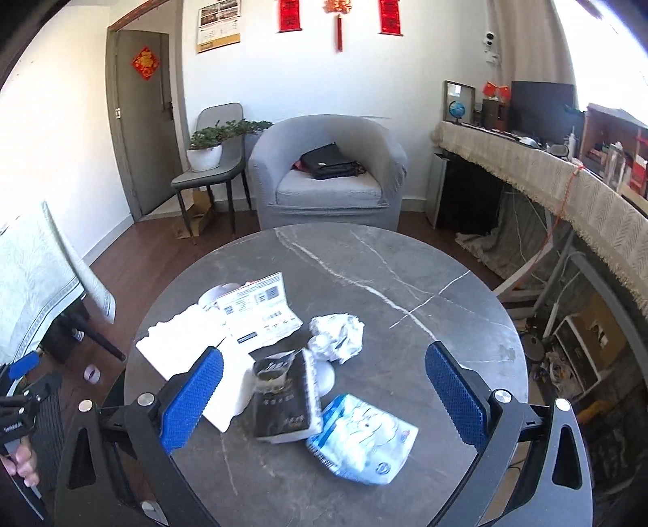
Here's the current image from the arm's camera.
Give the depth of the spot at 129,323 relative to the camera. The depth is 35.7 in.
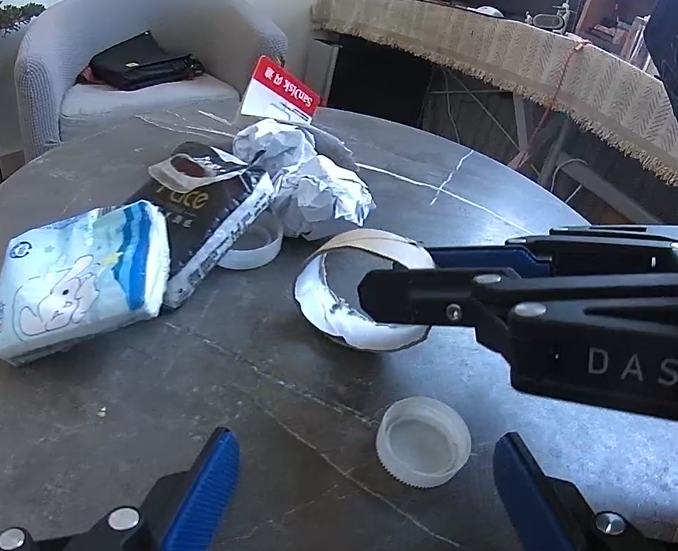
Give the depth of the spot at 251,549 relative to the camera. The depth is 3.8 in.
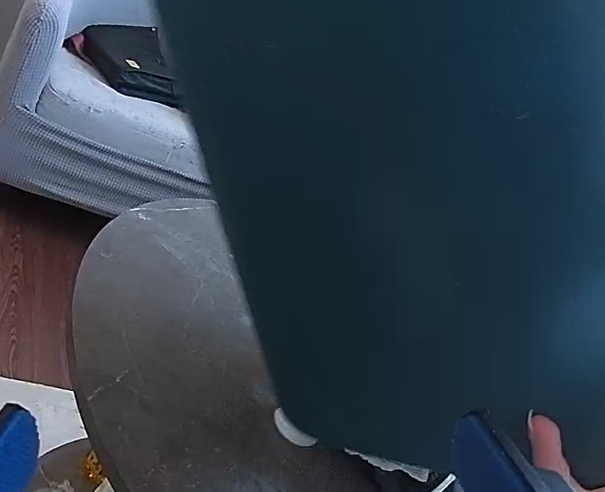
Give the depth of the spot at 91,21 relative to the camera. The depth is 50.7 in.
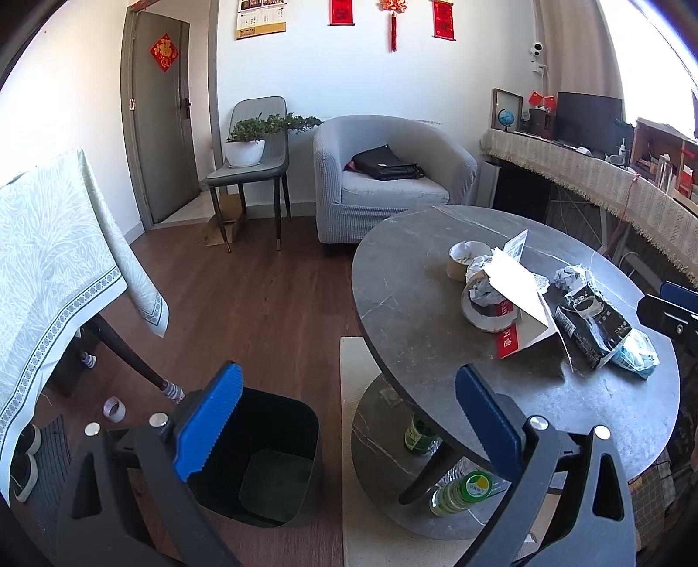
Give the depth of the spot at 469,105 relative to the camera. The depth is 50.4 in.
